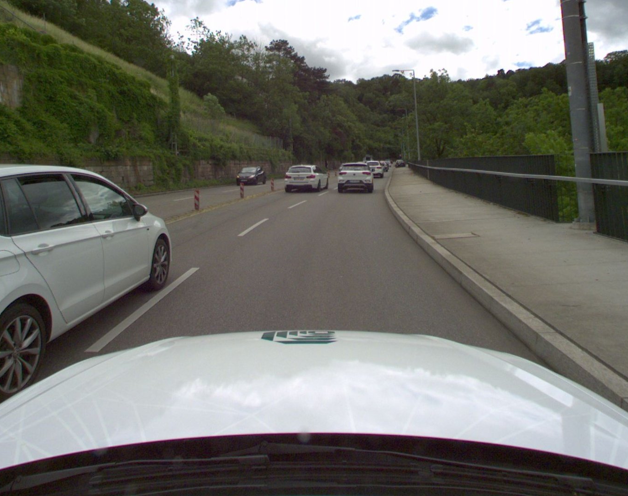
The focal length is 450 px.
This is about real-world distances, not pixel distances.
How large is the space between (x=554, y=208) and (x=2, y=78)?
1975 cm

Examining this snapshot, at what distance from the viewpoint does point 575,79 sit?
306 inches

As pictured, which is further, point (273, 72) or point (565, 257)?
point (273, 72)

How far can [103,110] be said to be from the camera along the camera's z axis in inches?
827

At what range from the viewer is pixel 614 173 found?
6825mm

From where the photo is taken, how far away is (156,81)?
53.5 meters

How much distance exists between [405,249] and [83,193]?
5.48 m

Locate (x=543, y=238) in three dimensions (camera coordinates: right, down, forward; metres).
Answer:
(3.61, -0.20, 7.44)

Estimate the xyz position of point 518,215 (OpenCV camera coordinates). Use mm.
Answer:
(4388, -735, 9983)

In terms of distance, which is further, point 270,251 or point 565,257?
point 270,251

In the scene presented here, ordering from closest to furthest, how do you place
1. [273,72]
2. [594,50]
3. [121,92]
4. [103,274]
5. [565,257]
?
1. [103,274]
2. [565,257]
3. [594,50]
4. [121,92]
5. [273,72]

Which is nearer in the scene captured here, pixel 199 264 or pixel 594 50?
pixel 199 264

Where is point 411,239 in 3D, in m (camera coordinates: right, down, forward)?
(1.88, -0.19, 8.99)

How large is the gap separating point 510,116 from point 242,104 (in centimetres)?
4373

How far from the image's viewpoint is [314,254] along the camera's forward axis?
7722 millimetres

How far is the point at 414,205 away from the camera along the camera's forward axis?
1348cm

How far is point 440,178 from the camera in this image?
21899 millimetres

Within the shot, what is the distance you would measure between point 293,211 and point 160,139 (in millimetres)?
18698

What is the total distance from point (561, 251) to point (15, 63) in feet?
69.4

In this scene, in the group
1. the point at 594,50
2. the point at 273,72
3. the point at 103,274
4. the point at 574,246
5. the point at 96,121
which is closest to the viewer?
the point at 103,274

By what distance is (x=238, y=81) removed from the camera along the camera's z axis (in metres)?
71.2

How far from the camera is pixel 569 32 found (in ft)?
25.2

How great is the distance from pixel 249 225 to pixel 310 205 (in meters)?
5.30
